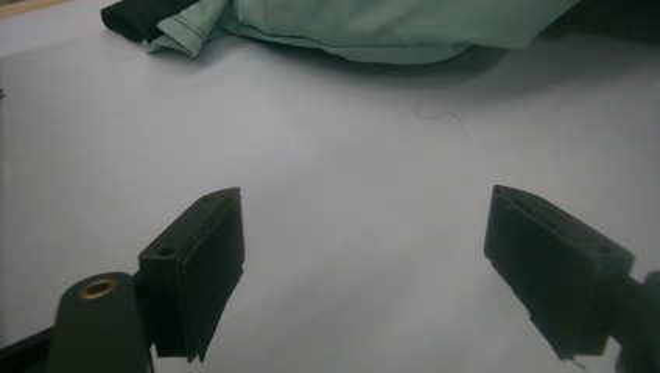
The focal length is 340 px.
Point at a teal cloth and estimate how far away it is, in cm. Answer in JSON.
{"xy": [388, 31], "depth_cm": 18.5}
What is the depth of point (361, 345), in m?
0.115
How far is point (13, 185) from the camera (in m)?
0.166
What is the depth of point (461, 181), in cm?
15.7
